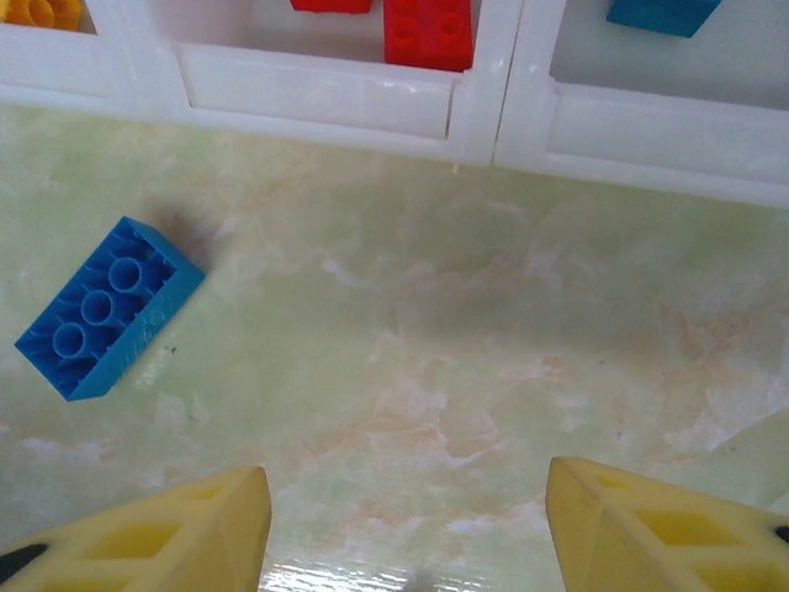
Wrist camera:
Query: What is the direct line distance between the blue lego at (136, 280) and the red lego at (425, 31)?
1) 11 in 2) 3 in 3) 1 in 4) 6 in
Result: 4)
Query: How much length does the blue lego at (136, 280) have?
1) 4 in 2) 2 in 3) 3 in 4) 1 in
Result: 3)
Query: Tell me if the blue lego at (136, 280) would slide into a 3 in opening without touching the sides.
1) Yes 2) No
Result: 1)
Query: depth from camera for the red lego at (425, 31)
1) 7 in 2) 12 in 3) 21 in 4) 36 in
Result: 1)
